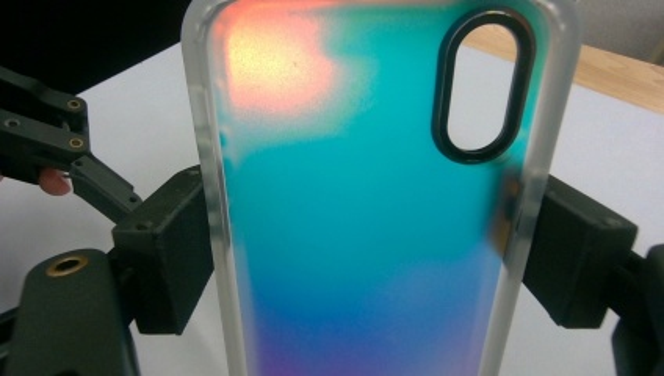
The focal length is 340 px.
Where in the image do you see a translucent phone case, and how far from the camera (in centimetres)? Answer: <368, 206>, 7 cm
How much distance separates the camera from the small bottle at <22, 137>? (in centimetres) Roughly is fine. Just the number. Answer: Not visible.
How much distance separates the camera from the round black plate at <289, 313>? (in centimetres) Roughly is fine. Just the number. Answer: Round black plate not found.
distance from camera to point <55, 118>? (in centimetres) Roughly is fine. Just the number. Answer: 16
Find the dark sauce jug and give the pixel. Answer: No dark sauce jug in this image.
